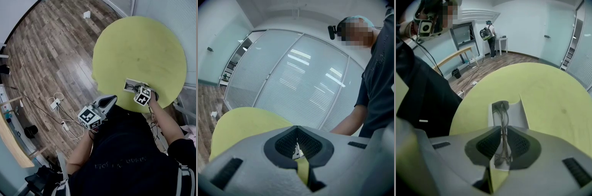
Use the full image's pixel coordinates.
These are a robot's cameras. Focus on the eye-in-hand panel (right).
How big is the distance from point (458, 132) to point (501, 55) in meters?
2.980

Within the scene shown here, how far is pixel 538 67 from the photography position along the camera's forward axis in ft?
0.851

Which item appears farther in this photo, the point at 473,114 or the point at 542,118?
the point at 473,114

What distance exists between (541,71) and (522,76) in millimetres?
132

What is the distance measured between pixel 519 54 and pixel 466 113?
10.124 ft

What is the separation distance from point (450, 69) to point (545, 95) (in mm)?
2987

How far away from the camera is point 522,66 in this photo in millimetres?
285

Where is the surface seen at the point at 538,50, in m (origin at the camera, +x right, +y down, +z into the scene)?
(1.644, -1.863, 1.419)

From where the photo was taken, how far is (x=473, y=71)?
1.815m

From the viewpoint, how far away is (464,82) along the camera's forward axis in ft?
5.124

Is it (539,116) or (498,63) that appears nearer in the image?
(539,116)

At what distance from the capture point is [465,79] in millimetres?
1646

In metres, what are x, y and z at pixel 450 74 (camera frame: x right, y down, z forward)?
(-1.766, -0.900, 1.971)

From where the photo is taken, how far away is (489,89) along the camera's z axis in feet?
0.755

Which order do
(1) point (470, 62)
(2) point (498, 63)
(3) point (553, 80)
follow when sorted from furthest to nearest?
(1) point (470, 62) > (2) point (498, 63) > (3) point (553, 80)

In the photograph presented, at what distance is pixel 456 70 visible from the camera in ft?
5.570

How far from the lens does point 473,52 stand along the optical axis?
2.273 meters
